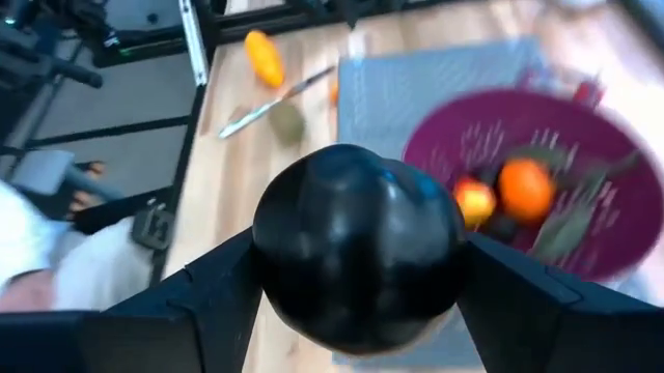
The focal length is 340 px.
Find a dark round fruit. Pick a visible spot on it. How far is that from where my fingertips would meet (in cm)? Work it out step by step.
Where the fingertips would meet: pixel (363, 243), depth ≈ 10.9 cm
Dark round fruit: pixel (358, 228), depth ≈ 7.6 cm
Forward = object depth − fingertip depth = 7.6 − 10.9 = -3.3 cm
Right of the fingertips ≈ -0.4 cm
Down from the fingertips ≈ -0.9 cm
Straight-line distance = √(forward² + right² + down²) = √((-3.3)² + (-0.4)² + (-0.9)²) = 3.4 cm
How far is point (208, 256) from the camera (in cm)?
8.1
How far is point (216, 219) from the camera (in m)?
0.476
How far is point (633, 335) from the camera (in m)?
0.047
